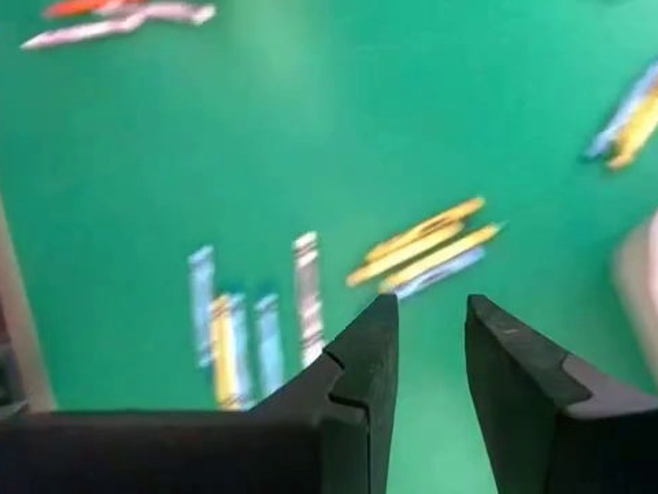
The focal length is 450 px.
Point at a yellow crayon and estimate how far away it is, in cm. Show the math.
Pixel: (395, 258)
Edges: (347, 281), (462, 225)
Span in pixels = sqrt((462 - 347)^2 + (281 - 225)^2) = 128 px
True span: about 8.6 cm
Depth = focal length * true span / span in pixels = 450 * 8.6 / 128 = 30.2 cm
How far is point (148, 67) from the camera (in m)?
0.347
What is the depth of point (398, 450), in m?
0.284
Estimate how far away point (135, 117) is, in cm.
34.2
